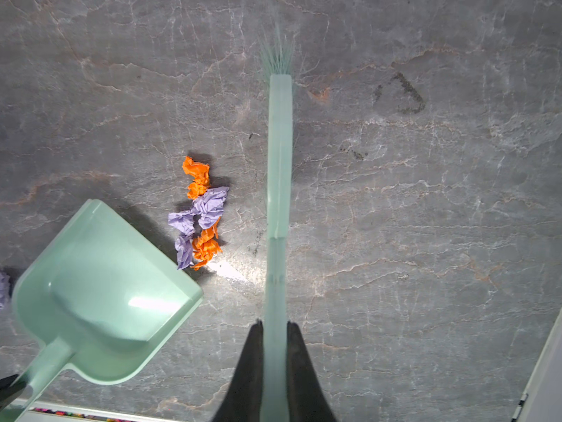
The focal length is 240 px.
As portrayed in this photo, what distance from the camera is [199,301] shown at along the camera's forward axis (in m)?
0.254

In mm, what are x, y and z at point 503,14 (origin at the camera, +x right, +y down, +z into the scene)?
(196, -163, 211)

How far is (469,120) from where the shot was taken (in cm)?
23.2

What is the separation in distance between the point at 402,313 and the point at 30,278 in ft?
1.288

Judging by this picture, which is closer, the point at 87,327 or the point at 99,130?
the point at 99,130

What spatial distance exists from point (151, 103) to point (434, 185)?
0.294 meters

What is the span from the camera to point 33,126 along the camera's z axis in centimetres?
22.8

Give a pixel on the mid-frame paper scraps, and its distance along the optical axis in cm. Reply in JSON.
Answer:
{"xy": [199, 215], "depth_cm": 25.1}

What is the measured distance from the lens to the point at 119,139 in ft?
0.760

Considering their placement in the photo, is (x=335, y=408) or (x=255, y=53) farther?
(x=335, y=408)

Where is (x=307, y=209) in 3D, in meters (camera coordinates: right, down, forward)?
(0.027, -0.002, 0.251)

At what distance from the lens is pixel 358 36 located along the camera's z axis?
21.3 cm

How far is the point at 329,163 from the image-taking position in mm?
240

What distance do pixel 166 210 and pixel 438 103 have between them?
289 millimetres

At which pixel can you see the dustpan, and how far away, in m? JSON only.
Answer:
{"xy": [106, 285], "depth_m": 0.255}

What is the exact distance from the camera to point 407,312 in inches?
11.10

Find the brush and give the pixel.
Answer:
(280, 146)

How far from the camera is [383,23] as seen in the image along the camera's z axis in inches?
8.31

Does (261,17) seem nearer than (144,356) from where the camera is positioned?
Yes
